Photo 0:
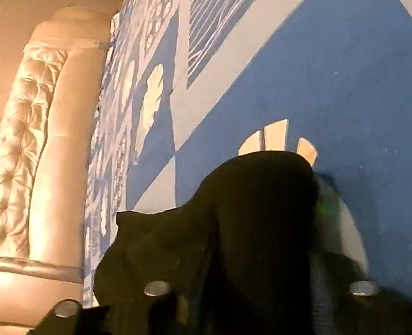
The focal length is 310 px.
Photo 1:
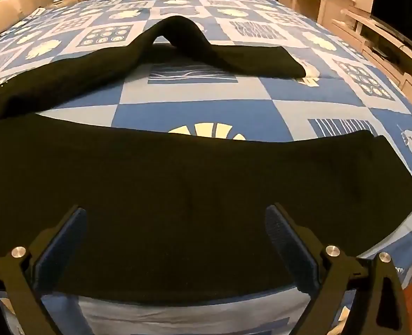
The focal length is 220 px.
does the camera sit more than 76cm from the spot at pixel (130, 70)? no
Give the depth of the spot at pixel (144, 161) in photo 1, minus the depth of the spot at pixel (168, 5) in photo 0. -24.6cm
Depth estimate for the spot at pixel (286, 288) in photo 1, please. 15.9cm
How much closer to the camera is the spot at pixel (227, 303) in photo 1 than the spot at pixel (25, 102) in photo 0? 132.3cm
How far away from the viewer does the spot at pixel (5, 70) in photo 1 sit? 38.3cm
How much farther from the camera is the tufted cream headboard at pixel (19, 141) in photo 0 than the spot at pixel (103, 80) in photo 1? 106.7cm
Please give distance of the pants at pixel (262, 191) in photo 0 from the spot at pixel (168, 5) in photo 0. 46.7cm
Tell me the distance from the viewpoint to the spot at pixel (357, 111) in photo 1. 32.4cm
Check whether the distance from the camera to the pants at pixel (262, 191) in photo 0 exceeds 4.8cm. yes
